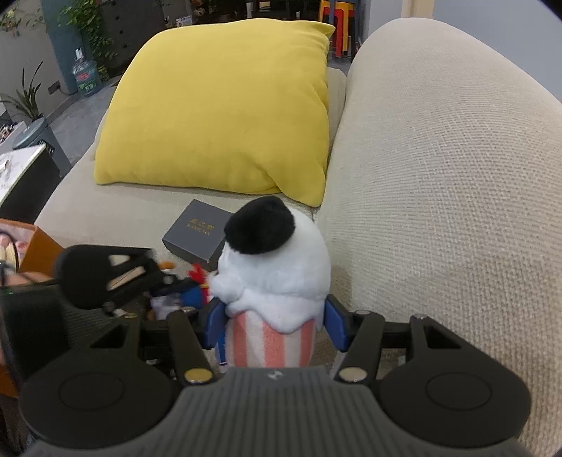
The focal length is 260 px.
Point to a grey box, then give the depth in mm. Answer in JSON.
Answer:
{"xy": [197, 232], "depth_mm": 322}

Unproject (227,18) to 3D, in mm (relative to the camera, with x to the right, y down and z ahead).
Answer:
(-826, -3768, 3273)

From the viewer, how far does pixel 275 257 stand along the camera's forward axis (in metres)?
0.113

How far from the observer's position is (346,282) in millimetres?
198

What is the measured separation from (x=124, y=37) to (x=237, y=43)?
3.145m

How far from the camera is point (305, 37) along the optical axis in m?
0.379

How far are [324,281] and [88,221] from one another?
1.536ft

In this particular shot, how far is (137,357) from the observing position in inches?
2.39

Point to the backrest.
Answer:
(439, 176)

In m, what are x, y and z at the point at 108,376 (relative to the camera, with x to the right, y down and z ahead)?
(-0.042, 0.034, 0.050)

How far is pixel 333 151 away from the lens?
1.268ft

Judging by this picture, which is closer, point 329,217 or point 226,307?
point 226,307

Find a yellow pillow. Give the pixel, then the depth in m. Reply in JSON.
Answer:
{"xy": [225, 105], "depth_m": 0.356}

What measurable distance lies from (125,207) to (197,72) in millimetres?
262

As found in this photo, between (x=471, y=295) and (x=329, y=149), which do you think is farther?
(x=329, y=149)

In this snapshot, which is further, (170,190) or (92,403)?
(170,190)

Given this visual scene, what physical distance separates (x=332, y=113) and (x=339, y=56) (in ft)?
6.781

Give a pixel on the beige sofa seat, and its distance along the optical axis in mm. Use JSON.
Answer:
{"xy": [105, 207], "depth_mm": 418}

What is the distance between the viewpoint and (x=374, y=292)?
159mm

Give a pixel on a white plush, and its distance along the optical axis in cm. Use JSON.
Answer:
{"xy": [278, 267], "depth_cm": 11.3}

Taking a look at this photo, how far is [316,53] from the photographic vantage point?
37.9 centimetres

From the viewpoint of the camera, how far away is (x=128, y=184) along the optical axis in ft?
1.471
